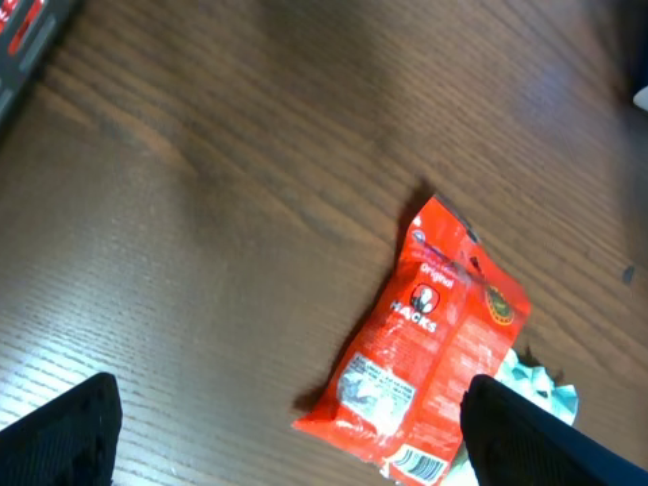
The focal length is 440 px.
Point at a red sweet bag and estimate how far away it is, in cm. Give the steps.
Pixel: (439, 331)
Endpoints: (363, 459), (484, 252)
Apparent size = √((484 - 363)² + (459 - 252)²) = 240 px
Actual size ≈ 15.5 cm
Distance from the camera = focal length × actual size / apparent size = 440 × 15.5 / 240 = 28.4 cm
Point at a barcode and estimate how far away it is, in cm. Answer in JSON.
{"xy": [415, 463], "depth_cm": 26.9}
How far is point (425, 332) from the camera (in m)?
0.260
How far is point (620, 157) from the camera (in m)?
0.341
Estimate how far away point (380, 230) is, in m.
0.287
